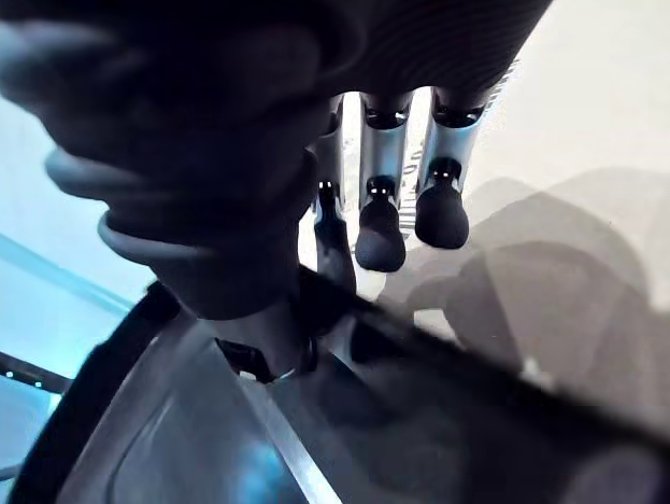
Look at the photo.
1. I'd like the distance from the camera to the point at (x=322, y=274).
Roughly 15.0 centimeters from the viewpoint.
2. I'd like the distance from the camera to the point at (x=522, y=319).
Roughly 14.6 centimeters from the viewpoint.
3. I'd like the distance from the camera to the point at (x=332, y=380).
Roughly 13.7 centimeters from the viewpoint.
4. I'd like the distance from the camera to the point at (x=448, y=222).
Roughly 11.3 centimeters from the viewpoint.
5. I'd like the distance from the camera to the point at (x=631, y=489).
Roughly 7.6 centimeters from the viewpoint.
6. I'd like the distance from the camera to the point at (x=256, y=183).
Roughly 5.7 centimeters from the viewpoint.
